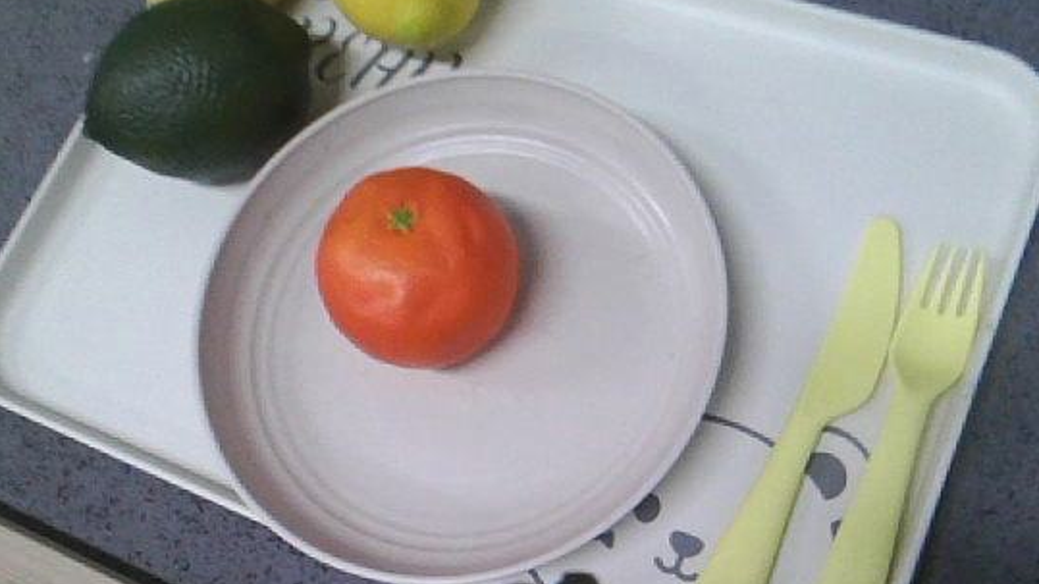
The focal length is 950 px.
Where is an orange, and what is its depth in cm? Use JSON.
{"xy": [417, 266], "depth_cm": 31.2}
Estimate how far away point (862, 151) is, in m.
0.361
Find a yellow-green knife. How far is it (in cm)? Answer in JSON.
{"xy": [800, 444], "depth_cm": 32.8}
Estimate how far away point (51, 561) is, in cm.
35.0
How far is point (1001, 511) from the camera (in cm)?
31.9
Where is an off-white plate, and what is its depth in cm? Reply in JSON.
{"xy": [569, 417], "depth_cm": 34.9}
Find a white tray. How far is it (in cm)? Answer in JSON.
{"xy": [781, 87], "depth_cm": 37.5}
